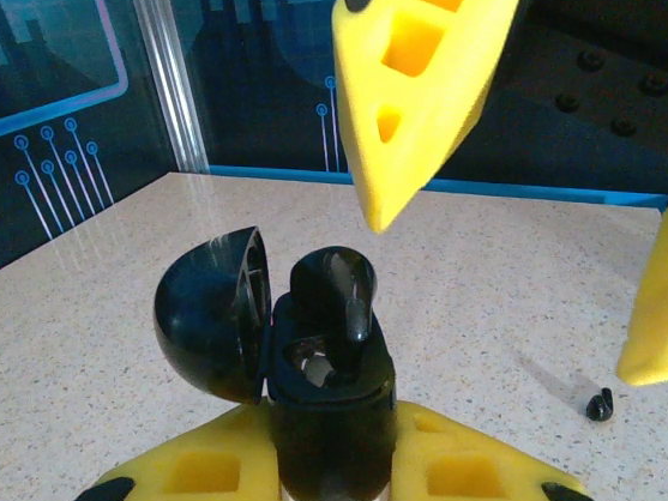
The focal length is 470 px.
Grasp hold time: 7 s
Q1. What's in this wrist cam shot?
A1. Yellow gripper fingers hold an open black earbud case with one earbud sitting in it, over a speckled pale surface where another small black earbud lies off to the right.

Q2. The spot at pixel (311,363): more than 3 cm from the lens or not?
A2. Yes.

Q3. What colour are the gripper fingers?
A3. They're yellow.

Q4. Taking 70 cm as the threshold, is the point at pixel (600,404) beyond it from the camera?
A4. No.

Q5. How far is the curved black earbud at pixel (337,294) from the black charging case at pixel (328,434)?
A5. Approx. 2.4 cm.

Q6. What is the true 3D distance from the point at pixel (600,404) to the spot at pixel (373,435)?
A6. Approx. 28.9 cm.

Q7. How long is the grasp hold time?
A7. The grasp hold time is 7 s.

